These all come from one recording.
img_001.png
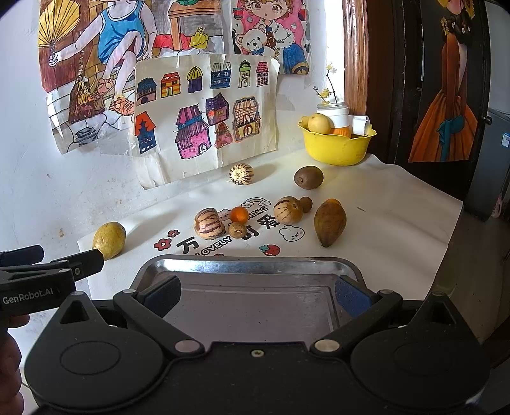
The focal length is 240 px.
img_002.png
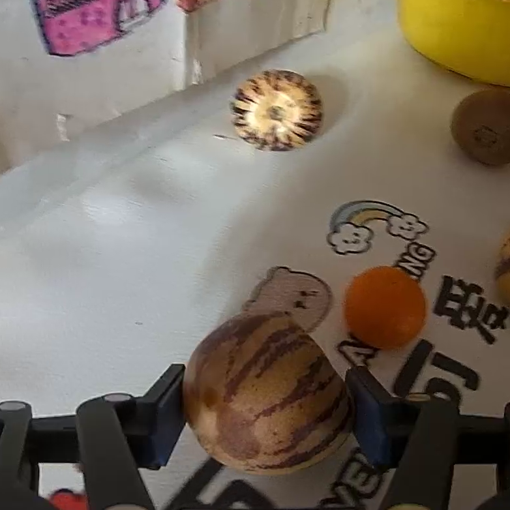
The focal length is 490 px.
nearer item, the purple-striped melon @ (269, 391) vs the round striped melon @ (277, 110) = The purple-striped melon.
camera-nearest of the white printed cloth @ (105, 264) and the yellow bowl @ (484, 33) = The white printed cloth.
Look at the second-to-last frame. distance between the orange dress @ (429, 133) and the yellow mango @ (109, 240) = 44.8 inches.
